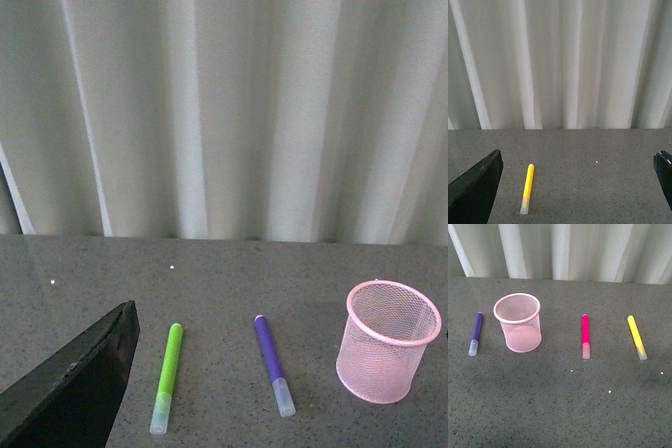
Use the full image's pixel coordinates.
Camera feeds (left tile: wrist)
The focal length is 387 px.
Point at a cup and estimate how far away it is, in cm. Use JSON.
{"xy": [386, 340], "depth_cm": 34.2}
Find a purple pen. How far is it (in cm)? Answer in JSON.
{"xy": [273, 363], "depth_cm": 42.1}
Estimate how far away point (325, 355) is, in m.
0.448
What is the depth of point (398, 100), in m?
0.536
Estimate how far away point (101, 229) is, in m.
0.676
